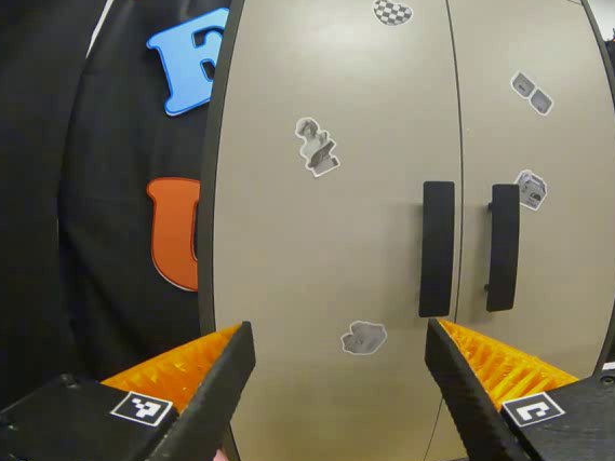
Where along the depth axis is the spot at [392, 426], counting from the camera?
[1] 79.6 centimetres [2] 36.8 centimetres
[2]

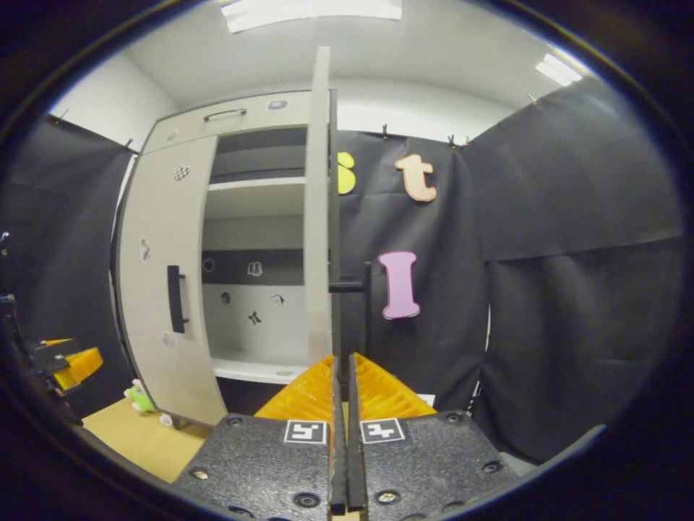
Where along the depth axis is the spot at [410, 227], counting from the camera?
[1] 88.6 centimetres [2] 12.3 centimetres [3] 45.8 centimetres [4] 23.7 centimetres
[1]

